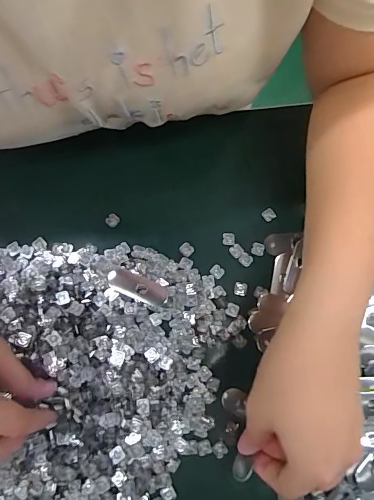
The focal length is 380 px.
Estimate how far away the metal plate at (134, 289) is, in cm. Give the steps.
Endpoints: (108, 274), (167, 300)
Actual size: about 5.3 cm
Apparent size = sqrt((167 - 108)^2 + (300 - 274)^2) = 64 px
Distance from the camera = focal length * actual size / apparent size = 380 * 5.3 / 64 = 31.5 cm
